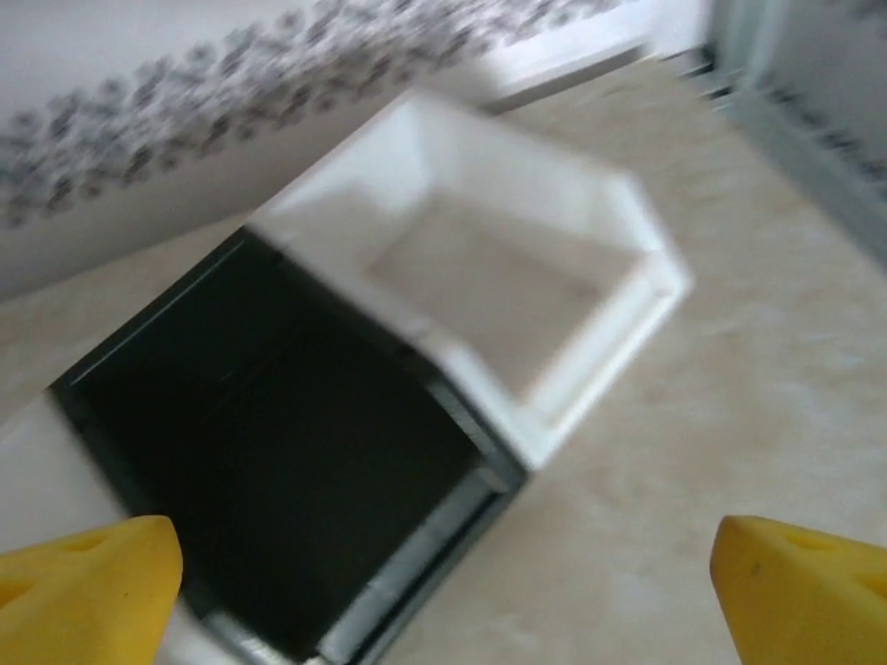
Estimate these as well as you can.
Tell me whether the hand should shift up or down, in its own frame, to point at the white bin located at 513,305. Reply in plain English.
For pointing at the white bin located at 513,305, the required vertical shift in the gripper frame is down.

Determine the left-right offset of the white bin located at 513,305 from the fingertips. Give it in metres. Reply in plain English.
The sideways correction needed to align the end effector with the white bin located at 513,305 is 0.040 m to the right.

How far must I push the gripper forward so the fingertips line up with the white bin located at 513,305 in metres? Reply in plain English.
Depth-wise, along the approach, the white bin located at 513,305 lies in front of the fingers by 0.221 m.

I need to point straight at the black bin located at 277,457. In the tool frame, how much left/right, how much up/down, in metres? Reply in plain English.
To line the gripper up with the black bin located at 277,457 in its own frame, it should move 0.088 m to the left and 0.111 m down.

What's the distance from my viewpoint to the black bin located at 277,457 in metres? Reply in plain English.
Relative to the camera, the black bin located at 277,457 sits at a depth of 0.290 m.

